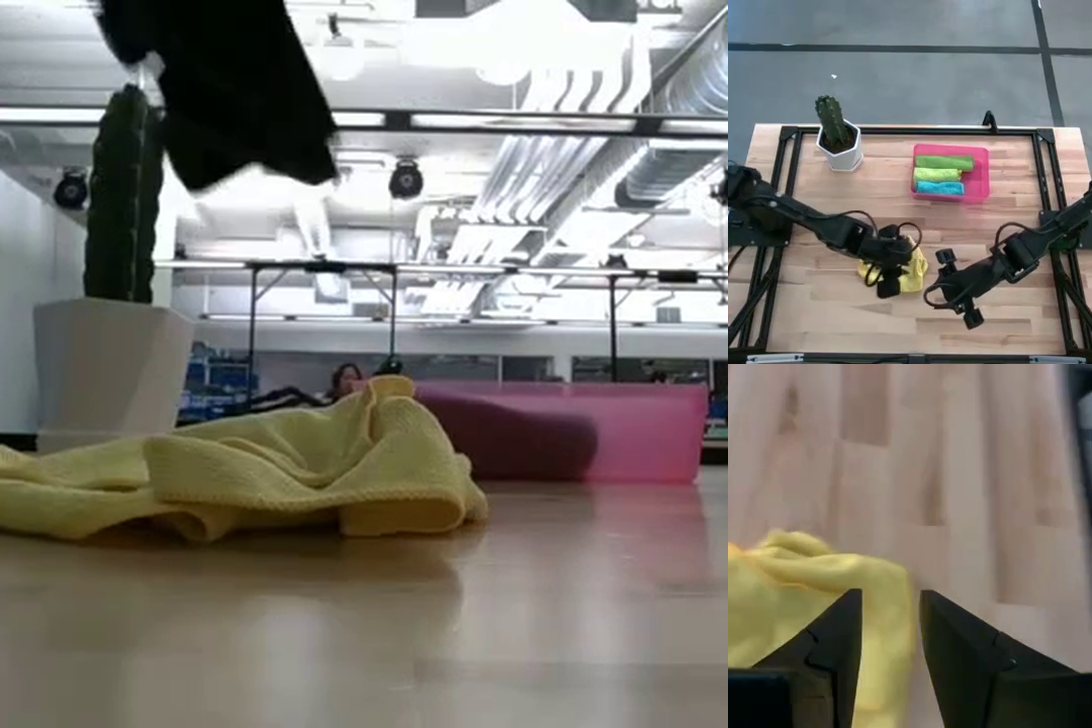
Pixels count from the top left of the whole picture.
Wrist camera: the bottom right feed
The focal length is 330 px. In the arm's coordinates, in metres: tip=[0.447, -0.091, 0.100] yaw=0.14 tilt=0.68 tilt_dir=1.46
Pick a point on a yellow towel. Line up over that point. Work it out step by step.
Yellow towel: pixel (743, 602)
Going straight down, the gripper lands at: (849, 629)
Error right in the picture: about -0.066 m
Error up in the picture: about 0.013 m
Picture right, in the arm's axes = (cos(yaw), sin(yaw)) = (cos(0.14), sin(0.14)) = (0.990, 0.140)
Picture up, in the arm's axes = (-sin(yaw), cos(yaw)) = (-0.140, 0.990)
Move = error right * picture right + error up * picture up = -0.066 * (0.990, 0.140) + 0.013 * (-0.140, 0.990) = (-0.067, 0.004) m
New position = tip + move = (0.447, -0.091) + (-0.067, 0.004) = (0.380, -0.087) m
Distance to move = sqrt((-0.067)^2 + 0.004^2) = 0.067 m
Already lined up (within 0.02 m)? 0.067 >= 0.02, so no
